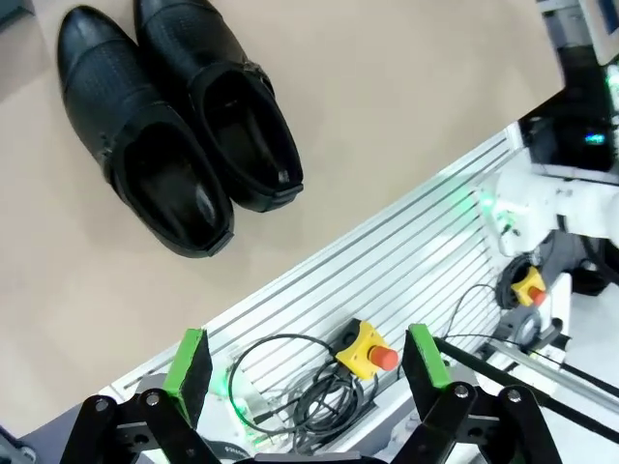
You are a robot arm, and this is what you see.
What's the camera's distance to point (237, 321)? Report lengths in centimetres. A rough figure will do.
52
Tell me how far into the scene point (507, 236) sits, measured from the camera. Report lengths in centimetres. A rough figure will do.
71
please estimate depth for point (559, 281)
Report lengths in centimetres. A rough figure will do.
87
Which is at less depth: point (320, 377) or point (126, 147)?
point (126, 147)
Does point (523, 268) appear deeper in the image than point (366, 302)? (yes/no)
Yes
Compute the norm of the vector from point (237, 321) to point (559, 281). Report lengths in centimetres. A rough figure will do.
94
